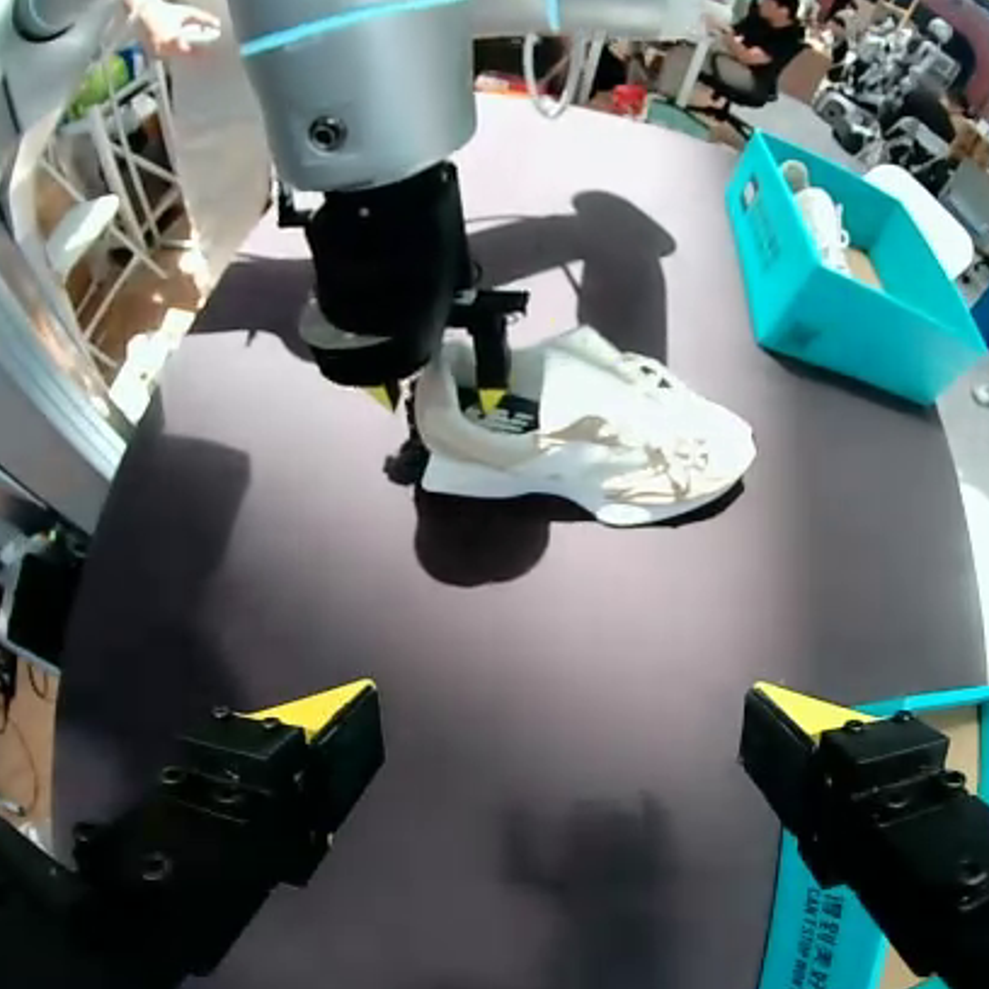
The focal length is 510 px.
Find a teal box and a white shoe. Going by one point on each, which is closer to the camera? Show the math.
Teal box: pixel (905, 340), depth: about 49.3 cm
White shoe: pixel (597, 430), depth: about 34.4 cm
Comparison: 34.4 < 49.3
Answer: white shoe
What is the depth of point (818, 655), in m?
0.413
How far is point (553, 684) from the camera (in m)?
0.364
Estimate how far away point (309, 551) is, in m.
0.365
